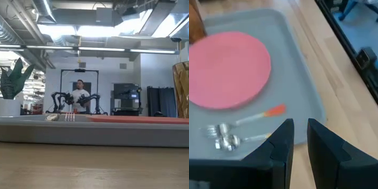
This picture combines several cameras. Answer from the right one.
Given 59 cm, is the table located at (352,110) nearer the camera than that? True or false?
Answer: true
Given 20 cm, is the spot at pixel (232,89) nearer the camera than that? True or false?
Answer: false
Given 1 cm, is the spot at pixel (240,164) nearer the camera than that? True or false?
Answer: false
